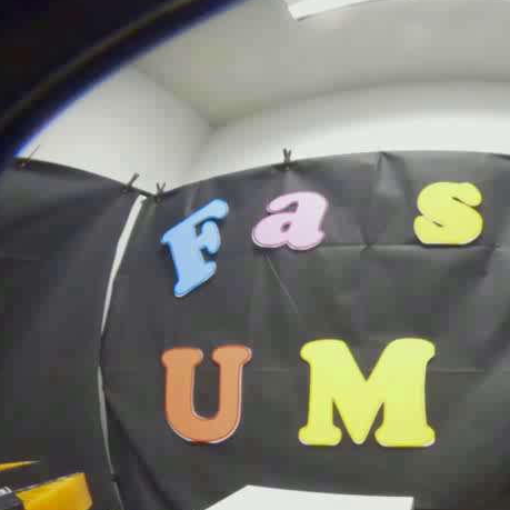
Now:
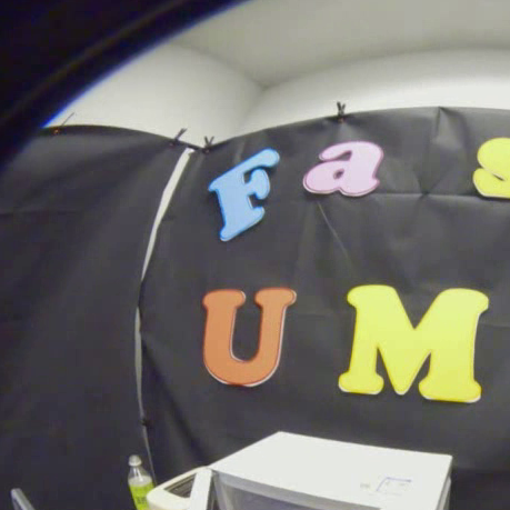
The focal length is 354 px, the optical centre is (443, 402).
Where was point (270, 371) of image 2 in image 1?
[232, 427]
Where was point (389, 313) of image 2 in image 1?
[341, 367]
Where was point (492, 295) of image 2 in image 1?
[438, 341]
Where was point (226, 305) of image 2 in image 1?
[184, 363]
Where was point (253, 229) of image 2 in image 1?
[206, 284]
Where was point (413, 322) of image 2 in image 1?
[365, 374]
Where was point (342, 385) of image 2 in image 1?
[302, 438]
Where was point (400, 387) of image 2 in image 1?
[357, 436]
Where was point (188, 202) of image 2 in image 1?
[142, 255]
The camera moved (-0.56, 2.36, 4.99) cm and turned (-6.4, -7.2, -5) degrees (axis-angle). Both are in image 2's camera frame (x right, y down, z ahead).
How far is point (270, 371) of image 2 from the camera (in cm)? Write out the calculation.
In image 1: (232, 427)
Lens distortion: too large to triangulate
Estimated depth ~ 85.4 cm
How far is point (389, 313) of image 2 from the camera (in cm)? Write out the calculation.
In image 1: (341, 367)
Lens distortion: too large to triangulate
Estimated depth ~ 85.3 cm
